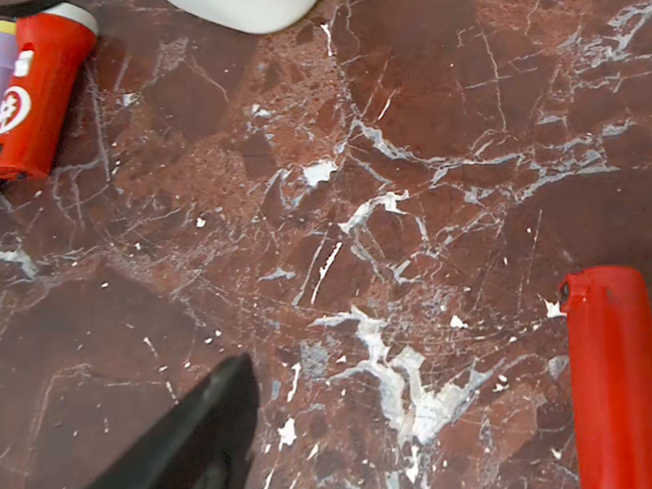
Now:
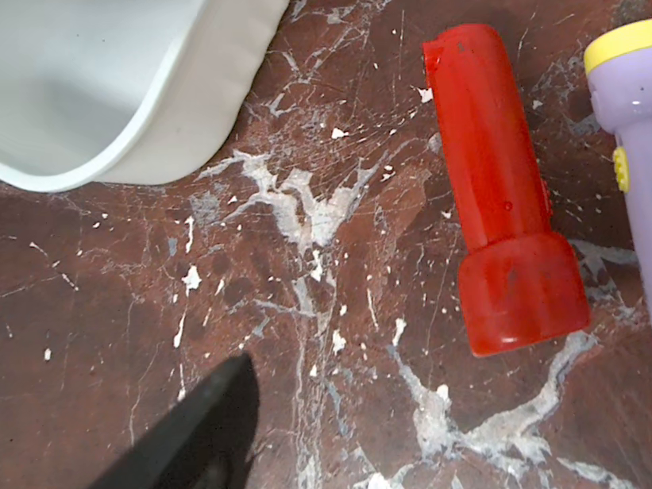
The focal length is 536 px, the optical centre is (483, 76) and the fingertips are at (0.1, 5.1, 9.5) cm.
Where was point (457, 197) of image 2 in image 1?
[577, 452]
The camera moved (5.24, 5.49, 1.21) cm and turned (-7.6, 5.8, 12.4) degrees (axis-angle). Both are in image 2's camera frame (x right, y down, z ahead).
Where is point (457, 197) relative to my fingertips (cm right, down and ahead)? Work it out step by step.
In image 1: (577, 452)
Lens distortion: small, but non-square pixels can throw off triangulation
Depth ~ 21.3 cm
Right of the camera ~ -1.0 cm
Down from the camera ~ 4.5 cm
From the fingertips = (right, down, depth) - fingertips = (-1.0, 4.5, 21.3) - (0.1, 5.1, 9.5) = (-1.1, -0.6, 11.8) cm
Between the fingers? no
